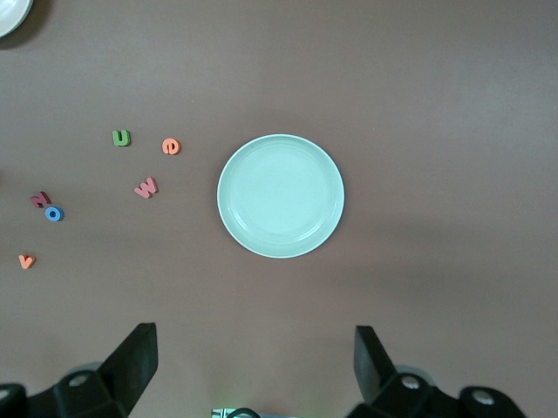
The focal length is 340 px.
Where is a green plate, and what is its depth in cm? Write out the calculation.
Location: (281, 196)
Edges: (217, 196), (344, 196)
Span in the image = 344 - 217 = 127 px
Actual span: about 20.0 cm
Depth = focal length * actual span / span in the image = 340 * 20.0 / 127 = 53.5 cm
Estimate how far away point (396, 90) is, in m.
0.512
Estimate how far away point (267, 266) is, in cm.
58.4
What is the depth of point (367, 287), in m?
0.588
